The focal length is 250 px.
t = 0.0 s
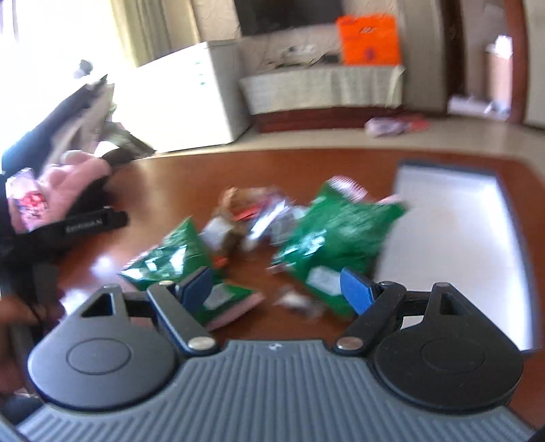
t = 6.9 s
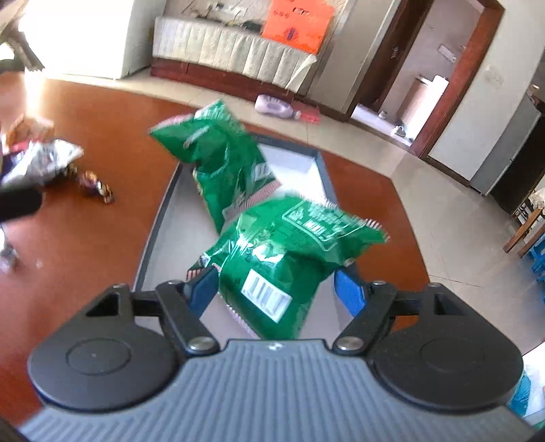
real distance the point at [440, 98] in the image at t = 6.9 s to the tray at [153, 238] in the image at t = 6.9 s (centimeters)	290
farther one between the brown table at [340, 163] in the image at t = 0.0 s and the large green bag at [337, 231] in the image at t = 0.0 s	brown table
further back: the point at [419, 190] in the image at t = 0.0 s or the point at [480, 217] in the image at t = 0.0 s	point at [419, 190] in the image at t = 0.0 s
